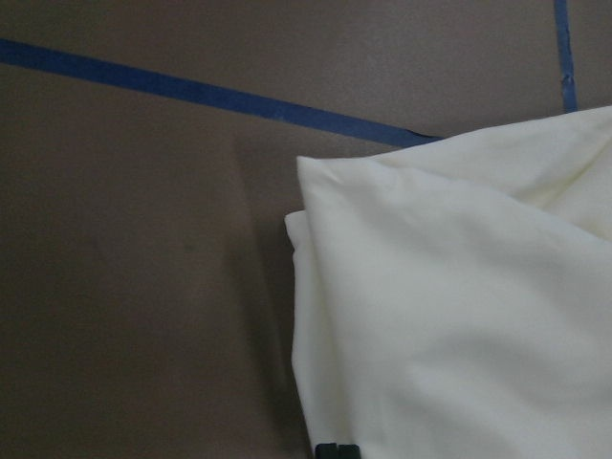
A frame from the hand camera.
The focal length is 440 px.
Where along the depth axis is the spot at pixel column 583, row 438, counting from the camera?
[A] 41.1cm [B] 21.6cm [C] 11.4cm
B
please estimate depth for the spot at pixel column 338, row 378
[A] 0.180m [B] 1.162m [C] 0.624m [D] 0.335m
A
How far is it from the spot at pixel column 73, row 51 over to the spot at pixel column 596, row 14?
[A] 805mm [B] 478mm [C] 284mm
C
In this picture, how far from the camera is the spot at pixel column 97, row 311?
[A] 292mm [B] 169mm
B
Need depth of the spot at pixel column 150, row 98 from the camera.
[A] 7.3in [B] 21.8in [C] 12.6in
A
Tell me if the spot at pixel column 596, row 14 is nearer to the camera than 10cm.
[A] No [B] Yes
A
